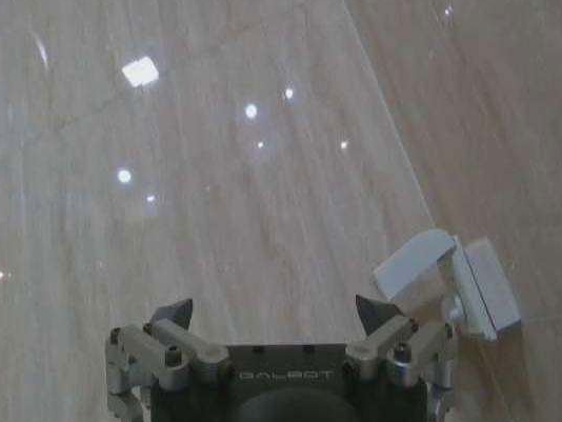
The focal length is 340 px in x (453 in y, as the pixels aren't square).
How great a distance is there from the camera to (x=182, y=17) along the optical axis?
806 mm

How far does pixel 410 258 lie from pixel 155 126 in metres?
0.549

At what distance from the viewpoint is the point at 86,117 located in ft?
2.505

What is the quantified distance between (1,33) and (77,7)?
0.745 ft

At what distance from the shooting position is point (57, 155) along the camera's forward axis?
2.446ft

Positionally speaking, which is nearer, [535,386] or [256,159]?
[535,386]

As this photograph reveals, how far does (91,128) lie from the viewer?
2.468ft

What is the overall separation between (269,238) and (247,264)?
0.054 m

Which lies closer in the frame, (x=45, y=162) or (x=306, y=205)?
(x=306, y=205)

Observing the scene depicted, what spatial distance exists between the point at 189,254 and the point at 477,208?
477 mm

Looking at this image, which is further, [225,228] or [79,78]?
[79,78]

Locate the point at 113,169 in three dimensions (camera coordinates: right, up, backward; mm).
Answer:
(-361, 66, -710)

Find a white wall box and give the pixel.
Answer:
(448, 281)

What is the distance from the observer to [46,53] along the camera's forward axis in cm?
84.2

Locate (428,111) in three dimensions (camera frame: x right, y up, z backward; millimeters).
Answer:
(252, 129, -594)

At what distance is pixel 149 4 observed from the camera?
0.833 meters

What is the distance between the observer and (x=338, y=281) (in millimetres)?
589

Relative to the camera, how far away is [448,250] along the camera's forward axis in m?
0.482
